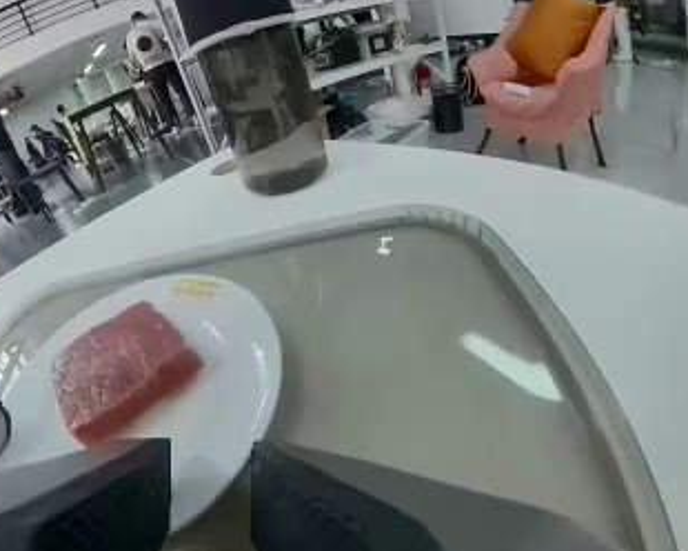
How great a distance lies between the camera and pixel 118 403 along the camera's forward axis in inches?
4.48

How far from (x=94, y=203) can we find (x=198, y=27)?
2.665m

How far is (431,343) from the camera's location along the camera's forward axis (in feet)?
0.474

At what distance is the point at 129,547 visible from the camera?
0.061 metres

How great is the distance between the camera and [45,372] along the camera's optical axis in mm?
117

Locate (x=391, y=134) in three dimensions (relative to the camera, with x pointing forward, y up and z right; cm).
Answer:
(205.3, 84.3, 32.1)

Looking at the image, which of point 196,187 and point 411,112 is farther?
point 411,112

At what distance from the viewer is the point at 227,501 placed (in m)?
0.099

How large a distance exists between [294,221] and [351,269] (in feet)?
0.261

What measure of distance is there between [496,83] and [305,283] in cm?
197.9

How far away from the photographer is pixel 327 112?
2.147 meters

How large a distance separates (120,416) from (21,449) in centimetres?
5.5

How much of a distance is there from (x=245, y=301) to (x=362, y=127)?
232.6cm

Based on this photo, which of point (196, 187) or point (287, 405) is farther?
point (196, 187)

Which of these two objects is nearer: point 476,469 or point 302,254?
point 476,469

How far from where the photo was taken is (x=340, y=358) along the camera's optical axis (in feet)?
0.471

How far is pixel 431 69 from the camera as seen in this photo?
2830 millimetres

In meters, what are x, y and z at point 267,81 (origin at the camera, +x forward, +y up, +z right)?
(0.236, 0.151, -0.050)

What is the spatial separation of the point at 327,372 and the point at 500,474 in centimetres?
7.2

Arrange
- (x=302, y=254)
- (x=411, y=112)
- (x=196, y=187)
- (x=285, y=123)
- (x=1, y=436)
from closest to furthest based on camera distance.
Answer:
(x=1, y=436), (x=302, y=254), (x=285, y=123), (x=196, y=187), (x=411, y=112)

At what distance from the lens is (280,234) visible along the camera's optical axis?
0.731 ft

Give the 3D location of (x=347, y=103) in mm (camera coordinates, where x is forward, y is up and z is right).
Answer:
(2255, 1178, 78)

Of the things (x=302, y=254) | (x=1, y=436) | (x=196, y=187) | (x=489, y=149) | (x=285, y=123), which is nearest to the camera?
(x=1, y=436)
